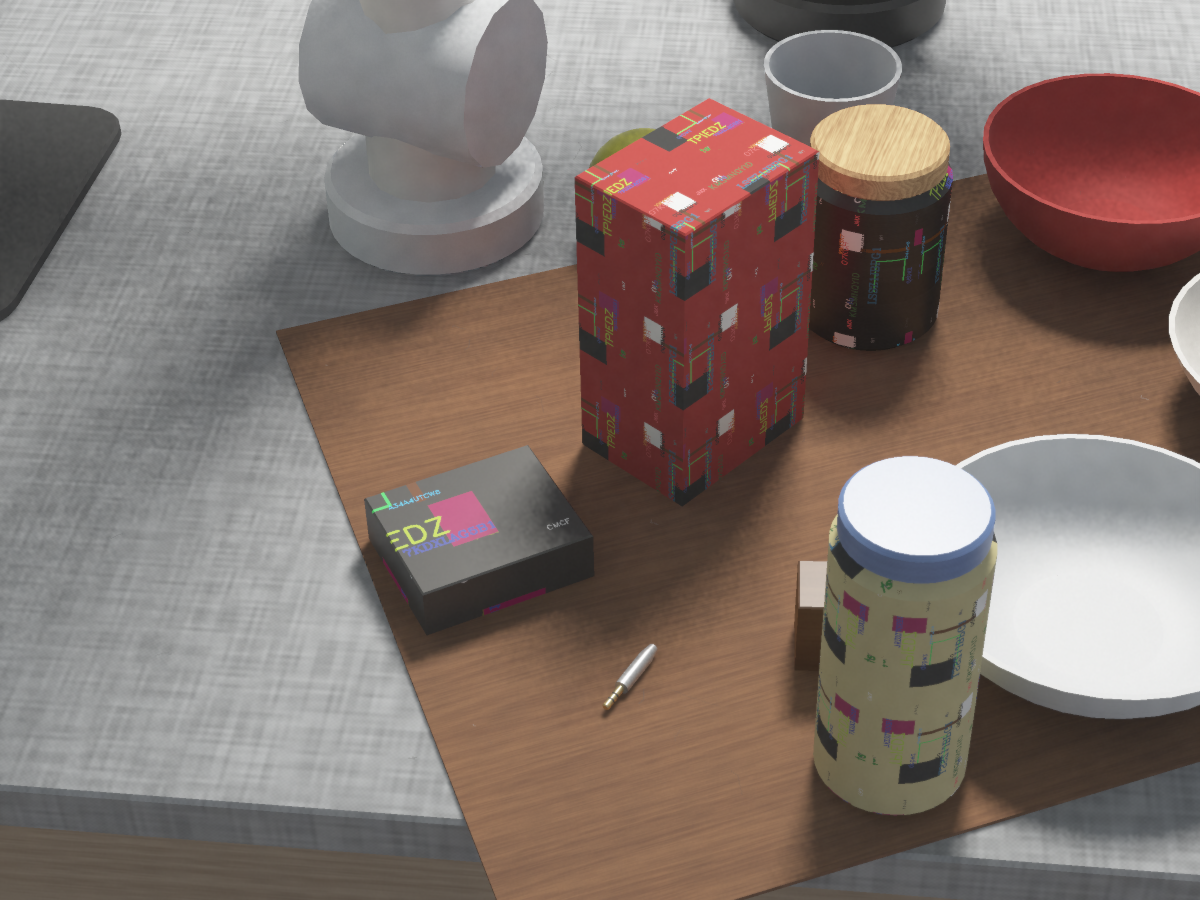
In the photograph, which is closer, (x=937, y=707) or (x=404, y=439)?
(x=937, y=707)

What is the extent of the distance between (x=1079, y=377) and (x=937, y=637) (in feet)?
1.106

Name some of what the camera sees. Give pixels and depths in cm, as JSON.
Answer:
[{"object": "box", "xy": [694, 296], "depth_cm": 97.0}, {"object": "plug", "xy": [631, 674], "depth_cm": 95.7}]

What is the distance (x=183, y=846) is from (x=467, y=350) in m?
0.962

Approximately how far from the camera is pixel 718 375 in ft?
3.337

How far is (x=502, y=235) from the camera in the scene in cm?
119.6

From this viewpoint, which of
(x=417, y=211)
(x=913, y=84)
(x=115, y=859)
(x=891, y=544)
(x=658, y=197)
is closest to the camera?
(x=891, y=544)

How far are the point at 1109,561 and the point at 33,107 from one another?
2.367 ft

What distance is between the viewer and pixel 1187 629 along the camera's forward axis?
0.975 m

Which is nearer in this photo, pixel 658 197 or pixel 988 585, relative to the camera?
pixel 988 585

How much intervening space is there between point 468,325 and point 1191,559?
403 millimetres

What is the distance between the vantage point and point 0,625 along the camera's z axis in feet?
3.278

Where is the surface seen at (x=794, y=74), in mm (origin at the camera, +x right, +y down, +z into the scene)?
(113, -219, 1243)

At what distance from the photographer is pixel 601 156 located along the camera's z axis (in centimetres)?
118.4

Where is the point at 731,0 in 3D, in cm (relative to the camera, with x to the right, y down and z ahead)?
(8.8, -30.1, 143.0)

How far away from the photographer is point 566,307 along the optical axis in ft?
3.850

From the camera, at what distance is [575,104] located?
1335 millimetres

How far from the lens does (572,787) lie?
91.7 cm
